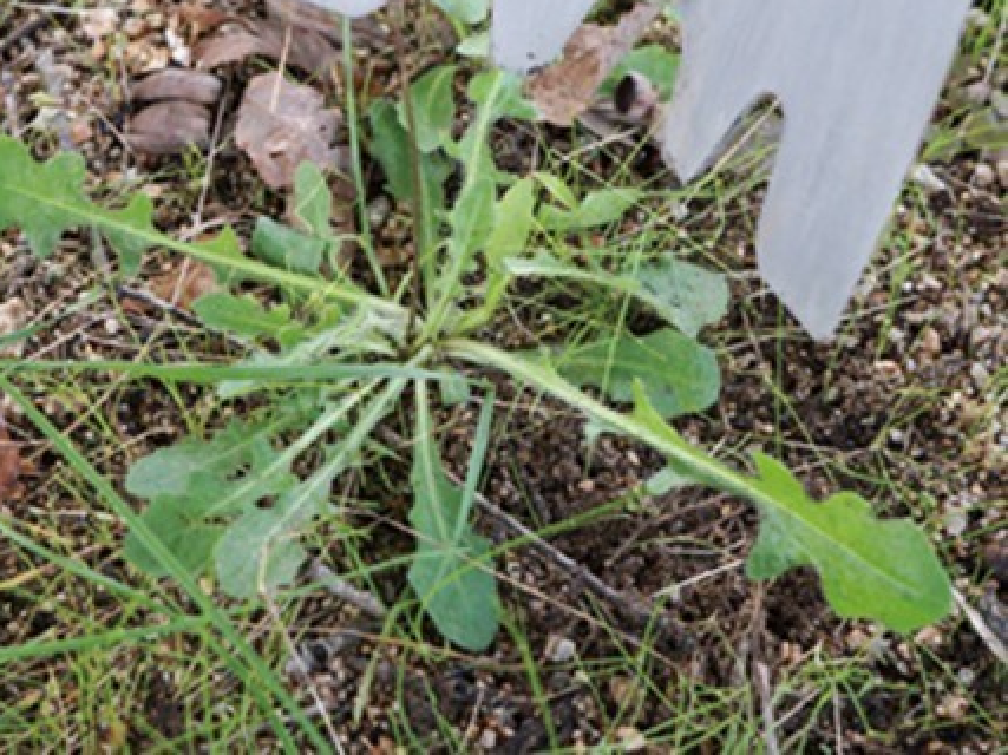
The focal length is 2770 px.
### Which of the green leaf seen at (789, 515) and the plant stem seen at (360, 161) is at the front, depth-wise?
the green leaf

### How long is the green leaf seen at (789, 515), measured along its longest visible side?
11.8cm

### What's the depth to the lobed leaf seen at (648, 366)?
64.4cm

